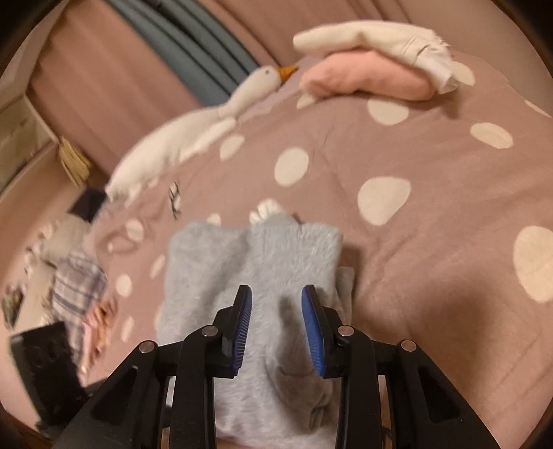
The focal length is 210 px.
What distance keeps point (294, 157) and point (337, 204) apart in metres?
0.14

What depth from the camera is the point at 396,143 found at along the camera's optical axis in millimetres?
232

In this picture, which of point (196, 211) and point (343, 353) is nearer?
point (343, 353)

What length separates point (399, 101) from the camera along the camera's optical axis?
0.814 ft

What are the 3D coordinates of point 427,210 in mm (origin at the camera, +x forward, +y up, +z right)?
(163, 25, 143)

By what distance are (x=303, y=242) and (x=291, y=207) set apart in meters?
0.12

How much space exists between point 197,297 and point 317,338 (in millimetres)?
145

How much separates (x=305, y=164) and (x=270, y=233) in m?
0.17

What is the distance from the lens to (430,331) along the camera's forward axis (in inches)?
4.41

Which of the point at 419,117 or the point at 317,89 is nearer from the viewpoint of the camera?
the point at 419,117

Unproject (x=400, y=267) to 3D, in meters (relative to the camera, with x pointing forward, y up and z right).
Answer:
(0.154, -0.026, 0.103)

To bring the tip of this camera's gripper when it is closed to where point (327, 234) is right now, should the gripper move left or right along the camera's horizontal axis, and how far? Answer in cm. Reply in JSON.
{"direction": "right", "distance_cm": 4.0}

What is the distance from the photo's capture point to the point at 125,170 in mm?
579

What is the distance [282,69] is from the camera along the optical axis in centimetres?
67.6

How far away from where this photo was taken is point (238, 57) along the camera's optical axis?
778 millimetres

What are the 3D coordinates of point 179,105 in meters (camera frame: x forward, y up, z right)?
(0.982, 0.769, -0.569)

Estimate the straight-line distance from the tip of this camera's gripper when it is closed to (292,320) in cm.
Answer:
2.7

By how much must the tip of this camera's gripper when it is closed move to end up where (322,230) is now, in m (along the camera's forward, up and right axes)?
(0.042, 0.042, 0.037)

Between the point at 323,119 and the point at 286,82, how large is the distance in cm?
56.5

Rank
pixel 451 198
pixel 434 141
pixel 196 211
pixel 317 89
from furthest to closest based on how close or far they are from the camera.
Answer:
1. pixel 196 211
2. pixel 317 89
3. pixel 434 141
4. pixel 451 198

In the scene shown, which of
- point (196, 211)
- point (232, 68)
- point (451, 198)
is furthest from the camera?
point (232, 68)

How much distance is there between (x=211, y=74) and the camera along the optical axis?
2.772 ft

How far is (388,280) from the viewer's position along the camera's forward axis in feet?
0.51

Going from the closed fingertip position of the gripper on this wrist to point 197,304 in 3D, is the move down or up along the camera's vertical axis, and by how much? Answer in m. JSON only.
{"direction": "down", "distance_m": 0.028}

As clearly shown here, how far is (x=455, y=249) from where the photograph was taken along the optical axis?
0.423ft

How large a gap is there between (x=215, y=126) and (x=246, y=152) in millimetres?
320
